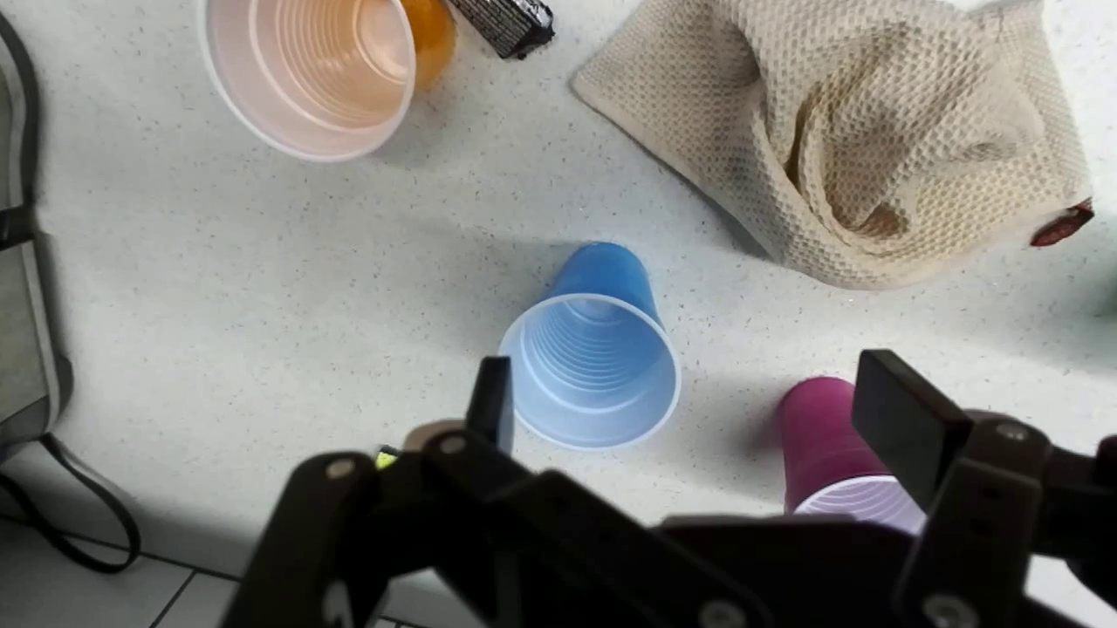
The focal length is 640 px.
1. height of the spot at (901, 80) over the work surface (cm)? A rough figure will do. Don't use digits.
Five centimetres
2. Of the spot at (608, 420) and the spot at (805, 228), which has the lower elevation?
The spot at (805, 228)
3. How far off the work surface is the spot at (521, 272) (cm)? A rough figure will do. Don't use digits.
Zero centimetres
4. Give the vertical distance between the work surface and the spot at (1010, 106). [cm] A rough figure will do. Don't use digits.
Six centimetres
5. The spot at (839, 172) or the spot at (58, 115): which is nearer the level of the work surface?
The spot at (58, 115)
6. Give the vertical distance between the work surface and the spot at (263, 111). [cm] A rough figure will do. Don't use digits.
Twelve centimetres
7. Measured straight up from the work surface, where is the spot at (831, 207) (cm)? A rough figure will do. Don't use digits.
Four centimetres
